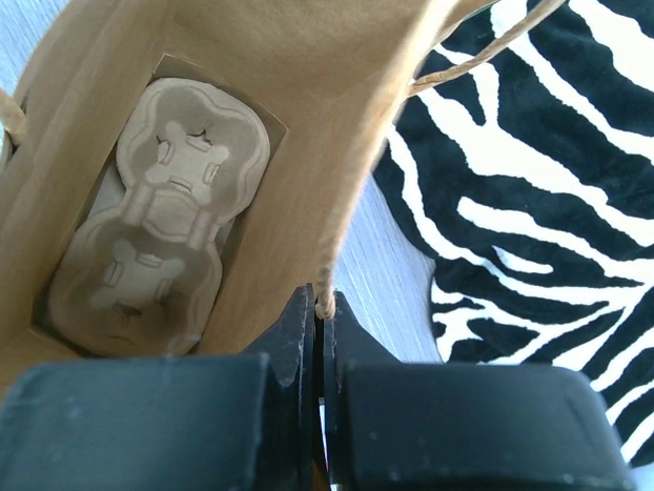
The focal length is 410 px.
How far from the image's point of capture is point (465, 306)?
1.579ft

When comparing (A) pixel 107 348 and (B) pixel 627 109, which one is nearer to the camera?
(A) pixel 107 348

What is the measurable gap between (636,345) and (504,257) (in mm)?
167

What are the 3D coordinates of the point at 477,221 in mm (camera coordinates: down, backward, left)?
(-25, -427, -157)

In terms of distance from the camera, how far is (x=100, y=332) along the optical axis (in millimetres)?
248

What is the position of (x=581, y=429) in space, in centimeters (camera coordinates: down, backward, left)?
(1.4, -3.1, -2.0)

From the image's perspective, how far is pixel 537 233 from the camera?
0.401 meters

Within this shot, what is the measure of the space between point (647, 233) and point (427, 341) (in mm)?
254

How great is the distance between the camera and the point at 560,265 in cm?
40.5

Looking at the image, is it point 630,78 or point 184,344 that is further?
point 630,78

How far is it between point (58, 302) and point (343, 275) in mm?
269

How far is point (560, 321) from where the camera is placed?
16.67 inches

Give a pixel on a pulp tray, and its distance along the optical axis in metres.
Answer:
(165, 206), 0.255 metres

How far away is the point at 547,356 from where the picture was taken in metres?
0.440

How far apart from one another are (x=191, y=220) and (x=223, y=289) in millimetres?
49

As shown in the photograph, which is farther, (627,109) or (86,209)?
(627,109)

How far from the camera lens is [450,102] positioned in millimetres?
413

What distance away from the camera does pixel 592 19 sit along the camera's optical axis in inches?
14.74
